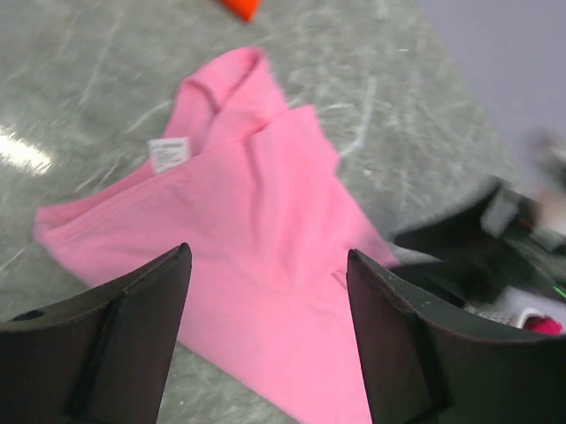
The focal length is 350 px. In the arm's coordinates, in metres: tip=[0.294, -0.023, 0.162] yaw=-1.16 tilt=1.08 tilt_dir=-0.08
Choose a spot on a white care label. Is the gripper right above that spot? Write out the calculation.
White care label: at (168, 152)
Where the gripper would land: (144, 237)
Error right in the picture ~ 0.018 m
Error up in the picture ~ 0.069 m
Picture right, in the arm's axes = (cos(yaw), sin(yaw)) = (cos(-1.16), sin(-1.16)) = (0.399, -0.917)
Picture up, in the arm's axes = (-sin(yaw), cos(yaw)) = (0.917, 0.399)
Move = error right * picture right + error up * picture up = 0.018 * (0.399, -0.917) + 0.069 * (0.917, 0.399) = (0.070, 0.011) m
New position = tip + move = (0.294, -0.023) + (0.070, 0.011) = (0.364, -0.012) m
Length of the move = sqrt(0.070**2 + 0.011**2) = 0.071 m
Lined up (within 0.02 m)? 0.071 >= 0.02, so no
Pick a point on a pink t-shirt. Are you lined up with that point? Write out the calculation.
Pink t-shirt: at (266, 216)
Where the gripper would land: (144, 237)
Error right in the picture ~ 0.119 m
Error up in the picture ~ 0.018 m
Picture right, in the arm's axes = (cos(yaw), sin(yaw)) = (cos(-1.16), sin(-1.16)) = (0.399, -0.917)
Picture up, in the arm's axes = (-sin(yaw), cos(yaw)) = (0.917, 0.399)
Move = error right * picture right + error up * picture up = 0.119 * (0.399, -0.917) + 0.018 * (0.917, 0.399) = (0.064, -0.102) m
New position = tip + move = (0.294, -0.023) + (0.064, -0.102) = (0.358, -0.125) m
Length of the move = sqrt(0.064**2 + (-0.102)**2) = 0.120 m
Lined up (within 0.02 m)? 0.120 >= 0.02, so no
